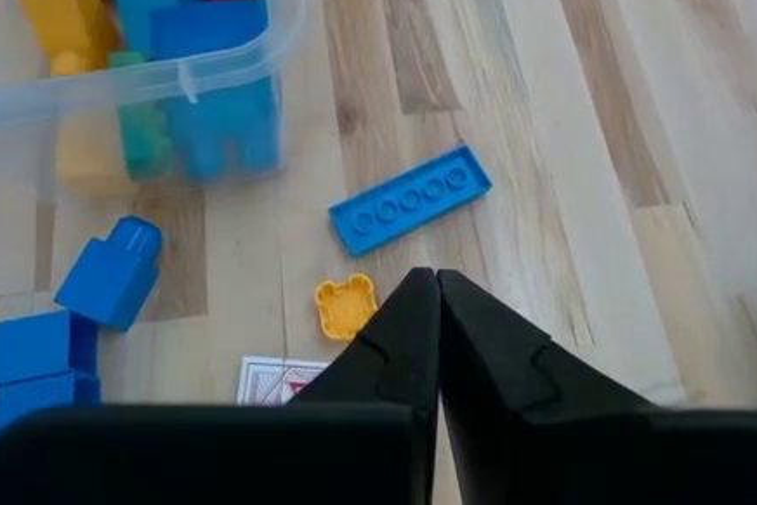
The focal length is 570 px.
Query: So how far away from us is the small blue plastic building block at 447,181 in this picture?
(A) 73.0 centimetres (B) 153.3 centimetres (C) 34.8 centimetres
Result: C
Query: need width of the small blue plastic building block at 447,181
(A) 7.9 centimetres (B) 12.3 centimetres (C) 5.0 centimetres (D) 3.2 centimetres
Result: D
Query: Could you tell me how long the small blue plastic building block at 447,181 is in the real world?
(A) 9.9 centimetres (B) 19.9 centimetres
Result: A
